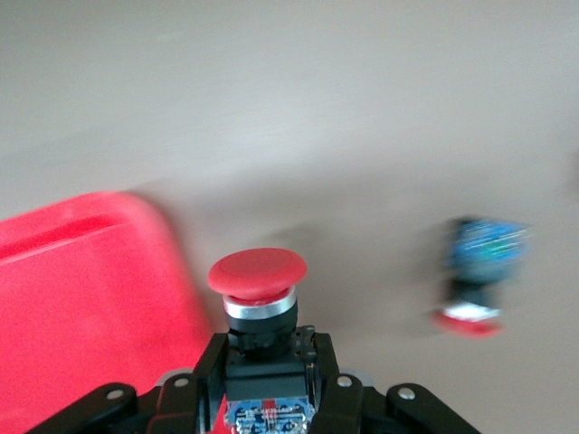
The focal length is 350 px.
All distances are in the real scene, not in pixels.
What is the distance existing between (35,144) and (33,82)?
0.039m

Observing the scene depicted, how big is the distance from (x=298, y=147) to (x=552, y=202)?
7.38 inches

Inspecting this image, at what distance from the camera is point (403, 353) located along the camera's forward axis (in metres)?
0.264

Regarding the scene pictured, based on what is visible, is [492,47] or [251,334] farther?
[492,47]

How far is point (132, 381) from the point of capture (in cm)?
25.7

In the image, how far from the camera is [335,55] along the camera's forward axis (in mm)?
230

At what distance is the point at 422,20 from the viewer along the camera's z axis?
0.748 ft

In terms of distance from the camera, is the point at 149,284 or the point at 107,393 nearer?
the point at 107,393

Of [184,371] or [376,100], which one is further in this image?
[376,100]

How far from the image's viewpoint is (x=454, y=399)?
0.271m

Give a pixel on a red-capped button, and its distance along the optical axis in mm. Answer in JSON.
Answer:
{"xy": [259, 289], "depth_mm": 129}

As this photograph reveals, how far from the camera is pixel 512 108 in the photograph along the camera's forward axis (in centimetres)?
23.9

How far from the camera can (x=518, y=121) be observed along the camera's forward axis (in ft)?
0.789

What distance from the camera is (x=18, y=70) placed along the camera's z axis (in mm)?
224

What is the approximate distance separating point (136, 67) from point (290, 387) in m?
0.214

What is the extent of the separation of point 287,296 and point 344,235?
0.402 ft

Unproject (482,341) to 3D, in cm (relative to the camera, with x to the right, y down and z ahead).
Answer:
(14.5, 9.2, 26.4)

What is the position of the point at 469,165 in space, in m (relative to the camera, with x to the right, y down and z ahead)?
(0.124, -0.039, 0.244)
